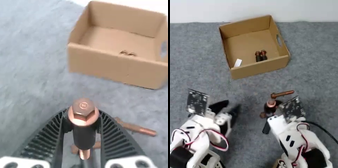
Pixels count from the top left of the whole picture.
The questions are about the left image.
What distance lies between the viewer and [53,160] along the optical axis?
0.077m

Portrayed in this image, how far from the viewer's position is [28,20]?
1.416ft

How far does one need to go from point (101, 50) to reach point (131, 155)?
214 mm

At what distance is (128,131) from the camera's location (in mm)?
256

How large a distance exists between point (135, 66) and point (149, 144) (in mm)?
129

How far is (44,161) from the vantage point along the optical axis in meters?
0.074

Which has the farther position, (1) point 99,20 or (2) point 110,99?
(1) point 99,20

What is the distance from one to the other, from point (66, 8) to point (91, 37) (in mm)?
158

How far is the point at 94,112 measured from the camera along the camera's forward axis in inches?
4.28

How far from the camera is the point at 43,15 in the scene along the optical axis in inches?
17.75

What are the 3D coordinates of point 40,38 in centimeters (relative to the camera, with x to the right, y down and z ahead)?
(-10.5, -11.1, 38.9)

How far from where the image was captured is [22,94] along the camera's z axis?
0.289 meters

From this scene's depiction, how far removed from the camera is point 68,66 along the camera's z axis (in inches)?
13.33

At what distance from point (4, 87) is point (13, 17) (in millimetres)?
236

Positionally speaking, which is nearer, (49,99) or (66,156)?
(66,156)

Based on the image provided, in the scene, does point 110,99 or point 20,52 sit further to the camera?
point 20,52

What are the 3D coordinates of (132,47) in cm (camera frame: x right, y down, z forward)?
(12.0, -9.0, 38.6)
